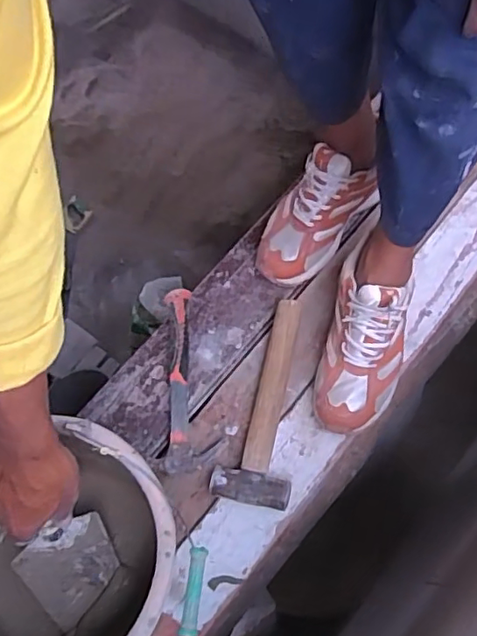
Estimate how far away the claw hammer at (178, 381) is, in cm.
78.7
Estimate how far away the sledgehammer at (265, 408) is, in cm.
77.4
